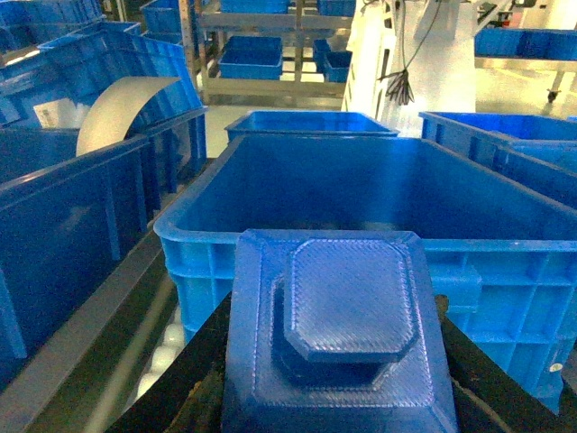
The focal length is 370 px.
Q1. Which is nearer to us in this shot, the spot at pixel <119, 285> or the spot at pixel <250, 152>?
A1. the spot at pixel <119, 285>

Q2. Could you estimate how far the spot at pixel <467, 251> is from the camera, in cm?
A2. about 23.1 cm

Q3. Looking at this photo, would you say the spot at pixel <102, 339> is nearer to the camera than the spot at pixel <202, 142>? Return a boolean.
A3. true

